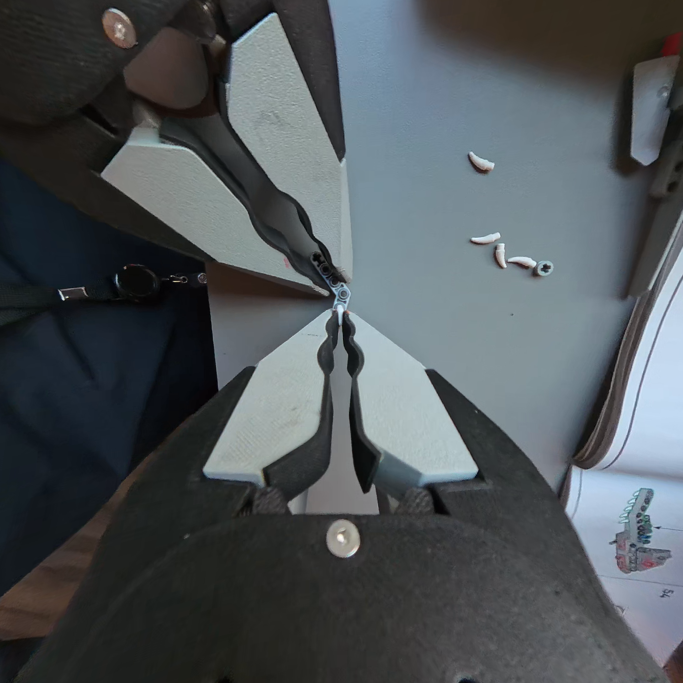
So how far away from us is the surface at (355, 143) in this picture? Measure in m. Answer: 0.142
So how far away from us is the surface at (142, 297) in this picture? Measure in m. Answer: 0.228
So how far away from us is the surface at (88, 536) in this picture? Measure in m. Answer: 1.347
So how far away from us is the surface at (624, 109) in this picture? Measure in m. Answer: 0.126
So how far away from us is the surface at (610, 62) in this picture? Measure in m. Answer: 0.122
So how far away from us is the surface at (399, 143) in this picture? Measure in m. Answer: 0.140
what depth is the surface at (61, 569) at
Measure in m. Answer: 1.426
